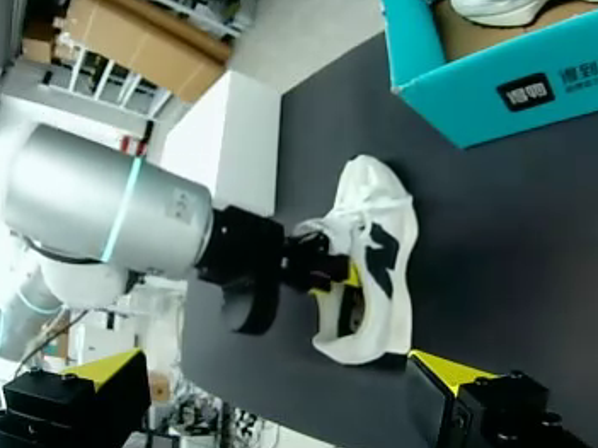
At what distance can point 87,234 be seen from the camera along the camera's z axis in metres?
0.252

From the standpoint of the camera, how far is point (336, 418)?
489mm

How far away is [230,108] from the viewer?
0.703 metres

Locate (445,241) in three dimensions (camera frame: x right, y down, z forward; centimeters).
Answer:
(18.7, 2.1, 43.3)

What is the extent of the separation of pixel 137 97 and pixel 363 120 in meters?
4.878

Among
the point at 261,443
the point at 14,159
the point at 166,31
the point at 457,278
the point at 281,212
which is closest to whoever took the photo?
the point at 14,159

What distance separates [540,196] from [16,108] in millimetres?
5533

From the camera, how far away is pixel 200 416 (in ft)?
6.512

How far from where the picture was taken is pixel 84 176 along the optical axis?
24.3 centimetres

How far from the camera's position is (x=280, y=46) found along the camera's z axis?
98.66 inches

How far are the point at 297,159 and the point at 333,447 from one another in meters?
1.273

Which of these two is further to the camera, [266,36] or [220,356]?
[266,36]

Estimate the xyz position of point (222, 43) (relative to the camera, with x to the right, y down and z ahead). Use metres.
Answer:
(-0.743, -1.810, 3.229)

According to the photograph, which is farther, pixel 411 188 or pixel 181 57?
pixel 181 57

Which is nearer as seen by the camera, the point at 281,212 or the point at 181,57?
the point at 281,212

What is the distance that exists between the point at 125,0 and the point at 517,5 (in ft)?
11.231

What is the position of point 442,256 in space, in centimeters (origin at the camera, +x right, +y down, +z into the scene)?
(18.2, 4.0, 43.1)

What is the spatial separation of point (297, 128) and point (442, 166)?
1.197 feet

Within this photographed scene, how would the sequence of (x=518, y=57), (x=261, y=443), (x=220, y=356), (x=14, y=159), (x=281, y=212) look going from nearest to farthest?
1. (x=14, y=159)
2. (x=518, y=57)
3. (x=281, y=212)
4. (x=220, y=356)
5. (x=261, y=443)

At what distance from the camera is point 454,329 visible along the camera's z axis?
15.48 inches

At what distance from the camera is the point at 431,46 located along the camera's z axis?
1.449 ft

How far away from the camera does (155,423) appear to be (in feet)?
6.899

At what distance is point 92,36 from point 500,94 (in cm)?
380.0
